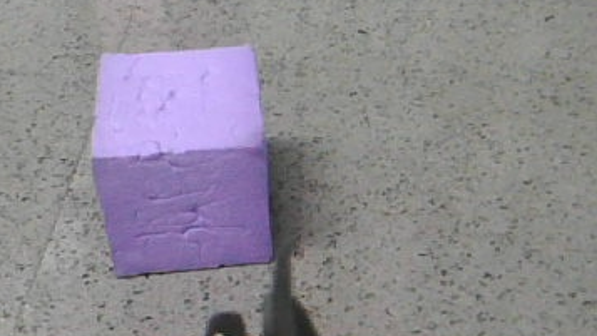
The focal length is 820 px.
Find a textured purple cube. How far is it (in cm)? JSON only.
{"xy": [178, 146], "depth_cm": 27.0}
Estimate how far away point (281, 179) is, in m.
0.340
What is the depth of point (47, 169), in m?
0.353
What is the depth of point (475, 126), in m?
0.358
